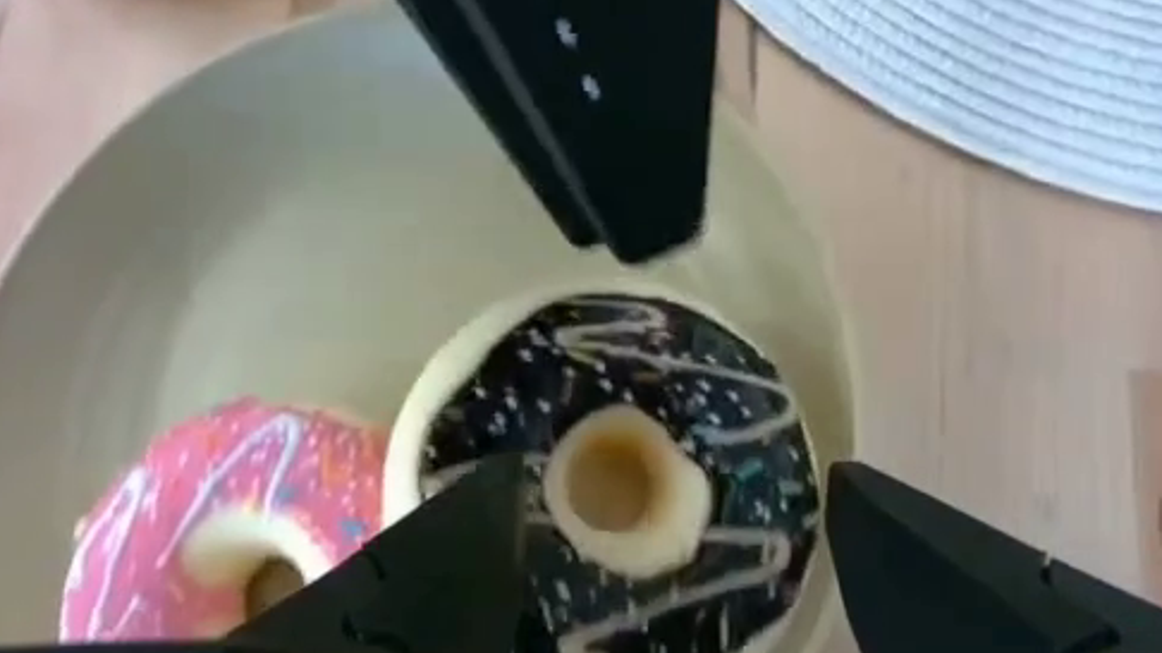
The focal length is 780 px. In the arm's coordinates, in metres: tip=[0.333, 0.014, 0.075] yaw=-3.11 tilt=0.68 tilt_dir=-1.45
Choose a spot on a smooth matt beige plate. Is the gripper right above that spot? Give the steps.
Smooth matt beige plate: at (204, 230)
Where the gripper would land: (687, 516)
Gap right in the picture: about -0.119 m
Gap up in the picture: about 0.077 m
Picture right, in the arm's axes = (cos(yaw), sin(yaw)) = (cos(-3.11), sin(-3.11)) = (-1.000, -0.032)
Picture up, in the arm's axes = (-sin(yaw), cos(yaw)) = (0.032, -1.000)
Move = gap right * picture right + gap up * picture up = -0.119 * (-1.000, -0.032) + 0.077 * (0.032, -1.000) = (0.121, -0.073) m
Goal = tip + move = (0.333, 0.014) + (0.121, -0.073) = (0.454, -0.059) m
Length of the move = sqrt(0.121^2 + (-0.073)^2) = 0.141 m
Lined up (within 0.02 m)? 0.141 >= 0.02, so no
